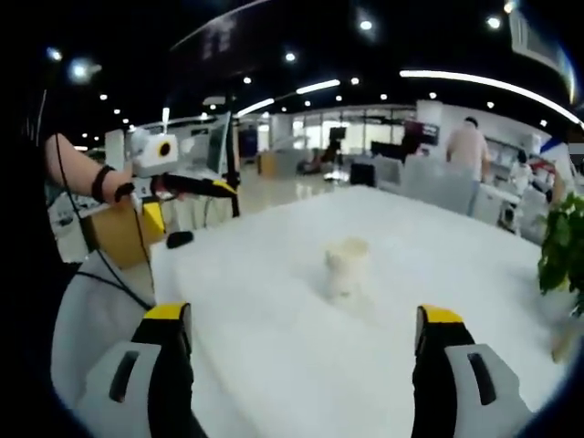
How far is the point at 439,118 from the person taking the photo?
3265 millimetres

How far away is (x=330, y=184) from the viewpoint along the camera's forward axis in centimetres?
451.3

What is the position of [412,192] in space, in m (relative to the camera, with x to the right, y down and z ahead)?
(0.644, -0.172, 0.974)

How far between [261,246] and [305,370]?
0.362 meters

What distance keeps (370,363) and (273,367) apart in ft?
0.451

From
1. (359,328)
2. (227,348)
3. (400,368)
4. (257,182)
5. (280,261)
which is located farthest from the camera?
(257,182)

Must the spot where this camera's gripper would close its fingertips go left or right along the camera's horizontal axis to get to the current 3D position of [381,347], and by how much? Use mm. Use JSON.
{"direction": "right", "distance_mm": 112}

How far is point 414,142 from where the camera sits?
7.850 ft

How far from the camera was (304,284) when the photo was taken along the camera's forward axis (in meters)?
0.381

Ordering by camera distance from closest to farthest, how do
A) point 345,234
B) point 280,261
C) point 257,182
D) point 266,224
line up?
point 280,261, point 345,234, point 266,224, point 257,182

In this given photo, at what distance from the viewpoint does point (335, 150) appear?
483.8 centimetres

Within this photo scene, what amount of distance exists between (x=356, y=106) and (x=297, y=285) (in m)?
5.906

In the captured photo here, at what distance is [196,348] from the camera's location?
22.2 cm

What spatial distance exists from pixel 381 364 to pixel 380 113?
19.283 ft

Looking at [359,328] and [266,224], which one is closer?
[359,328]

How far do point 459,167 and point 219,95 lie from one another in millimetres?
5458

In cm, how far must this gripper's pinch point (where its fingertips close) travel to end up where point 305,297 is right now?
23.7

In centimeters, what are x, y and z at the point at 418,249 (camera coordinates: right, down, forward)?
(34.3, 8.1, 48.9)

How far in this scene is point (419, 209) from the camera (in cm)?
82.0

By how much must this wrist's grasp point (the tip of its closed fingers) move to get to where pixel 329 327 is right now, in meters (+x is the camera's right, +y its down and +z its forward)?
(0.036, 0.115, 0.152)

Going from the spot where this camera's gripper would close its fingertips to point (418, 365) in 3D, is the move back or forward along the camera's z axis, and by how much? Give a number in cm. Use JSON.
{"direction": "back", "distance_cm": 7.4}

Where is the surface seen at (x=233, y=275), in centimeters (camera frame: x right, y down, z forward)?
(-15.1, 11.9, 40.3)

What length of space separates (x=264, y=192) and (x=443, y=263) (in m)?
3.756

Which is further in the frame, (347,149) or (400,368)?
(347,149)

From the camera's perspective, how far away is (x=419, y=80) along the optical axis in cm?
283.5

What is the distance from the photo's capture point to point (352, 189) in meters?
1.134
